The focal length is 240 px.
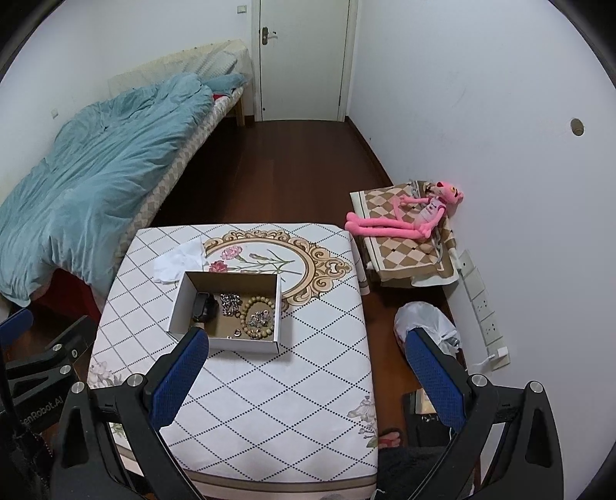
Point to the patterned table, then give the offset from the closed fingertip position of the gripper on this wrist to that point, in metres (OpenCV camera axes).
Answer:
(293, 354), offset (-0.024, 0.119, 0.246)

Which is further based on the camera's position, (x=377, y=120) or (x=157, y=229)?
(x=377, y=120)

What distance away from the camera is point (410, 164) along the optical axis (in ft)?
3.503

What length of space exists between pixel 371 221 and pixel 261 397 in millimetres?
735

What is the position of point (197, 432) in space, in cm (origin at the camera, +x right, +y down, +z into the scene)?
(-17.5, 27.4, 27.7)

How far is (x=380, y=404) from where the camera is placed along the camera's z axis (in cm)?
67.8

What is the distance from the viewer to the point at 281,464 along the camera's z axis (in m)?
0.259

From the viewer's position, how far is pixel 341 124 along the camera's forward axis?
208.0 centimetres

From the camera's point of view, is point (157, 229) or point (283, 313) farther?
point (157, 229)

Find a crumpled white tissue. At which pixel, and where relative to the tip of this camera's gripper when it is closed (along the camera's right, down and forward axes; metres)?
(179, 264), offset (-0.278, -0.031, 0.336)

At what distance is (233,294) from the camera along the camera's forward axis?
43.1cm

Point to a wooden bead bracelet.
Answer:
[259, 314]

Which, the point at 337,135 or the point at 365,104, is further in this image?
the point at 337,135

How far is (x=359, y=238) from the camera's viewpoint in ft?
2.904

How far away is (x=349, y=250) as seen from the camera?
0.517 metres

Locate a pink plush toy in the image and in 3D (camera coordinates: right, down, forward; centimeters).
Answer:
[426,225], at (41.0, -12.2, 73.6)

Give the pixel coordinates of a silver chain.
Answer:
(230, 302)

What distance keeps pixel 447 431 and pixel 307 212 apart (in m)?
1.199

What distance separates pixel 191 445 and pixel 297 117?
2.538 m

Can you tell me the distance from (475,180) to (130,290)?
105.2cm

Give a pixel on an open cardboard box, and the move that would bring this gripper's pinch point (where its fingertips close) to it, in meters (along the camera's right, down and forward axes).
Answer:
[181,298], offset (-0.218, 0.028, 0.237)

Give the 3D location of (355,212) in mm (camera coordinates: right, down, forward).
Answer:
(206, -206, 970)

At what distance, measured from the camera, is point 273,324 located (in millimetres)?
399
